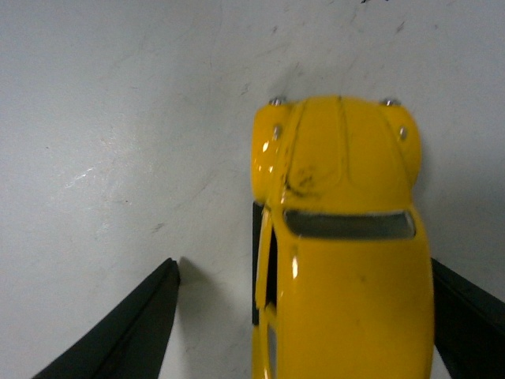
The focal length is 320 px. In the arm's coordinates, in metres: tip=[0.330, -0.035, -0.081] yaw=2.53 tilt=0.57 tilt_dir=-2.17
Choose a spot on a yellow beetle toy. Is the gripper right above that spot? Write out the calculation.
Yellow beetle toy: at (343, 238)
Spot straight below the gripper: (277, 263)
Offset right in the image ≈ 0.013 m
Offset up in the image ≈ 0.011 m
Image right, in the arm's axes = (cos(yaw), sin(yaw)) = (cos(2.53), sin(2.53)) = (-0.819, 0.574)
Image up, in the arm's axes = (-sin(yaw), cos(yaw)) = (-0.574, -0.819)
Move = offset right · image right + offset up · image up = 0.013 · (-0.819, 0.574) + 0.011 · (-0.574, -0.819) = (-0.017, -0.002) m
Goal = tip + move = (0.330, -0.035) + (-0.017, -0.002) = (0.313, -0.037) m
Length of the move = √((-0.017)² + (-0.002)²) = 0.017 m
Lined up (within 0.02 m)? 0.017 < 0.02, so yes
